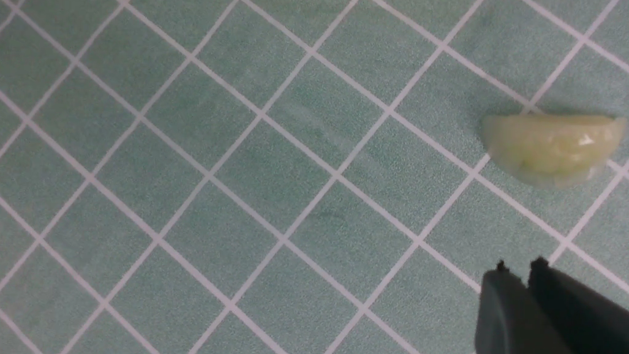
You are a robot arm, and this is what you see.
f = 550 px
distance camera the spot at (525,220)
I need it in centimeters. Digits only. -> 25.3
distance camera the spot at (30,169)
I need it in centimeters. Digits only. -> 29.1
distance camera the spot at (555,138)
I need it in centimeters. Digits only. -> 23.3
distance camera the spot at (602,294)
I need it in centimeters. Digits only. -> 24.5
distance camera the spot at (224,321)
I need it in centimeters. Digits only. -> 26.4
